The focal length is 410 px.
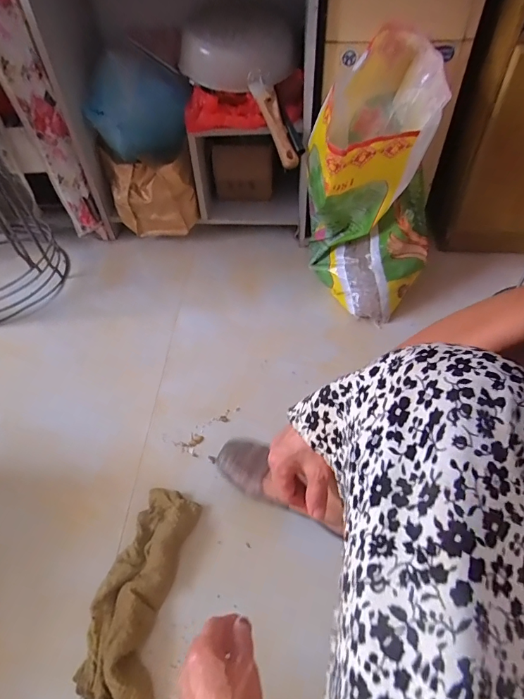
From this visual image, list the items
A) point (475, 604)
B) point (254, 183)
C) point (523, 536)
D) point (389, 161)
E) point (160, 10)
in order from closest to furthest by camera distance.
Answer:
point (475, 604)
point (523, 536)
point (389, 161)
point (160, 10)
point (254, 183)

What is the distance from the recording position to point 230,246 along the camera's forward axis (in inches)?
42.10

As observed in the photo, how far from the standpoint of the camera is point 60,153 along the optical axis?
93.9 cm

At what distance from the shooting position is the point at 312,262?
0.945 m

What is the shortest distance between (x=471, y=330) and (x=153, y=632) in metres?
0.569

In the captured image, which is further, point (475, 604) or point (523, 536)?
point (523, 536)

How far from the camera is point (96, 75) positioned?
96.4 cm

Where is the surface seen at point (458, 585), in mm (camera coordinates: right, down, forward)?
(85, 101, 178)

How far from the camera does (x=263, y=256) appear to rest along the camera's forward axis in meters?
1.063

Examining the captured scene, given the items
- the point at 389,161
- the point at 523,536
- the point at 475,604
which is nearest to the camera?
the point at 475,604

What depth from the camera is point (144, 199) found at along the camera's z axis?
1009mm

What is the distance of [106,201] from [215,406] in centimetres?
62.7

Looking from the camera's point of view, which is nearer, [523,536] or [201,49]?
[523,536]

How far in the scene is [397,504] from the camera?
218 mm

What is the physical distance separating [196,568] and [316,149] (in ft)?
2.552

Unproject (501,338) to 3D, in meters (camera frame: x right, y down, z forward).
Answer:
(0.204, -0.009, 0.345)

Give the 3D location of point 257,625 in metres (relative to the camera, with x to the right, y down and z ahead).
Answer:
(-0.006, 0.382, 0.581)

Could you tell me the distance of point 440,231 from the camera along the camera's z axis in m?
0.959

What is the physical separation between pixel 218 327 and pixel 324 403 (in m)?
0.647

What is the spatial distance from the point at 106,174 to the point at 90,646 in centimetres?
95.4

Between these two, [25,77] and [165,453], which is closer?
[165,453]

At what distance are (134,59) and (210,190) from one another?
31.0 cm

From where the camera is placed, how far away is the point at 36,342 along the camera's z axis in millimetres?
919
